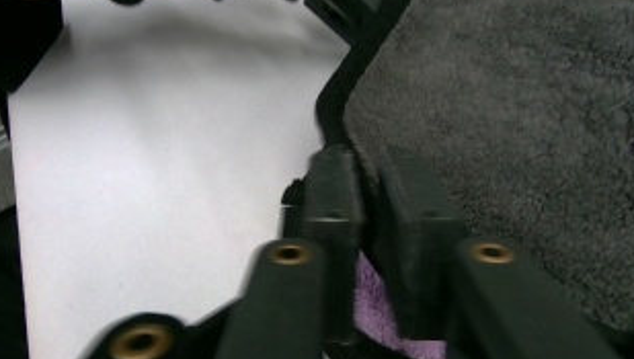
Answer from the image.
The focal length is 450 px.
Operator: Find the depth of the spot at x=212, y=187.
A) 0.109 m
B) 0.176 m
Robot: B)
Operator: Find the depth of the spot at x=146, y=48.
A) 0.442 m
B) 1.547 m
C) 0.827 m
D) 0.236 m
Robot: D)
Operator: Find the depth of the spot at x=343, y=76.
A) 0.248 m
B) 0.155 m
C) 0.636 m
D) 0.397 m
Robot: B)
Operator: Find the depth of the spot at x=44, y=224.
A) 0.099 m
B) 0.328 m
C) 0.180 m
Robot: C)
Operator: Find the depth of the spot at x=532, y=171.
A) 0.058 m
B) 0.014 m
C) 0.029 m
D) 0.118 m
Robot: D)
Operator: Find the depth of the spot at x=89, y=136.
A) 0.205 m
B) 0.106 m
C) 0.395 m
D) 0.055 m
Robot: A)
